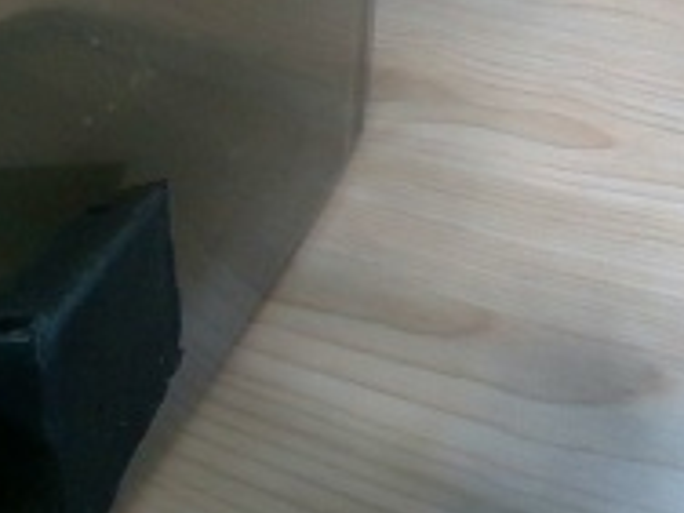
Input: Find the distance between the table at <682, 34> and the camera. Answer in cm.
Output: Roughly 20.6 cm from the viewpoint.
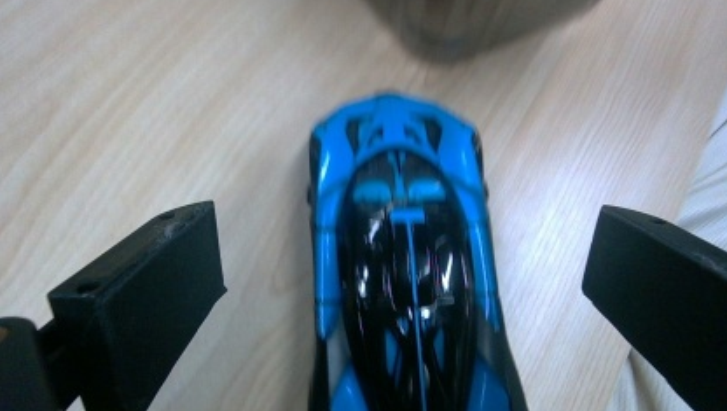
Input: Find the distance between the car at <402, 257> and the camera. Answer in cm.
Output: Roughly 12.5 cm from the viewpoint.
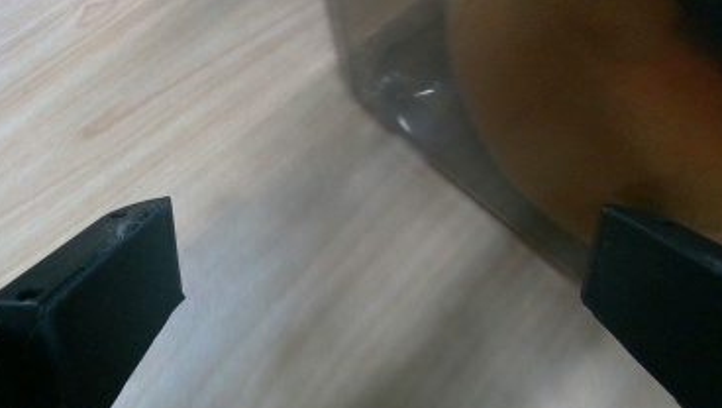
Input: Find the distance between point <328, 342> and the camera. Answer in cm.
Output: Roughly 13.2 cm from the viewpoint.
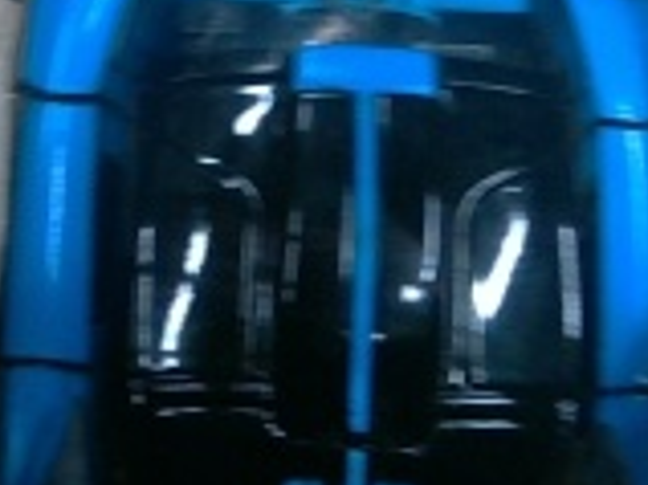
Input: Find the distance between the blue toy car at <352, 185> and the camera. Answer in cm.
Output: Roughly 7.0 cm from the viewpoint.
